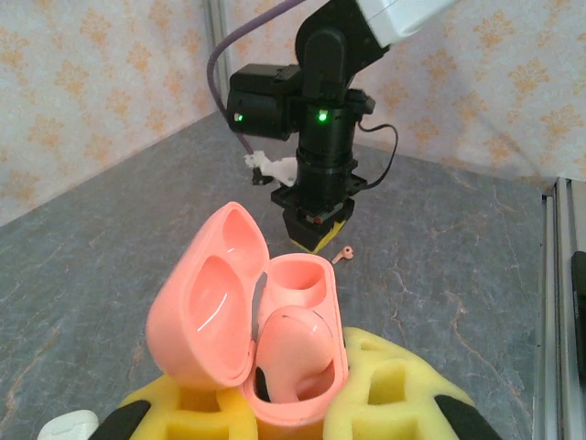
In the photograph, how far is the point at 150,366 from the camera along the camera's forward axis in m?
0.359

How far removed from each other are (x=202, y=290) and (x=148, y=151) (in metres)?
0.717

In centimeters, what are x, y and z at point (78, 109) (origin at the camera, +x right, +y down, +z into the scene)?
(-35.5, -18.8, 60.2)

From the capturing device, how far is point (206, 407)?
66 mm

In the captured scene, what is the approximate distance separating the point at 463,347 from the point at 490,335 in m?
0.037

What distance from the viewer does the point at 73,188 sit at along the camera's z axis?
61.6 cm

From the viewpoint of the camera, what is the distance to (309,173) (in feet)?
1.230

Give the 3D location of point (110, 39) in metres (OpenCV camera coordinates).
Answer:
(-0.308, -0.312, 0.615)

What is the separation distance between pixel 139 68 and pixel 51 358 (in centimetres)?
53.6

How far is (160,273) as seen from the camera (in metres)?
0.458

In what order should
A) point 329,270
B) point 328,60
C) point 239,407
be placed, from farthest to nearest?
point 328,60 → point 329,270 → point 239,407

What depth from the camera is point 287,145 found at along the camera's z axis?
0.735 metres

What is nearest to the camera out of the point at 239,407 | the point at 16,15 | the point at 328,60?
the point at 239,407

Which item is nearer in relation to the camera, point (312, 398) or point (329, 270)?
point (312, 398)

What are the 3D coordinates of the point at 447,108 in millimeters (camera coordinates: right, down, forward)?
(295, -209, 666)

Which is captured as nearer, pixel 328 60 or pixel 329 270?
pixel 329 270

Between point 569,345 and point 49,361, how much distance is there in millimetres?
539

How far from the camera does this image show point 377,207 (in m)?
0.567

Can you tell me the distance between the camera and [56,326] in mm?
396

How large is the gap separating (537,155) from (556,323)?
357 mm

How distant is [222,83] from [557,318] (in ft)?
2.583

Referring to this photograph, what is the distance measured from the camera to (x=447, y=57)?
2.038ft
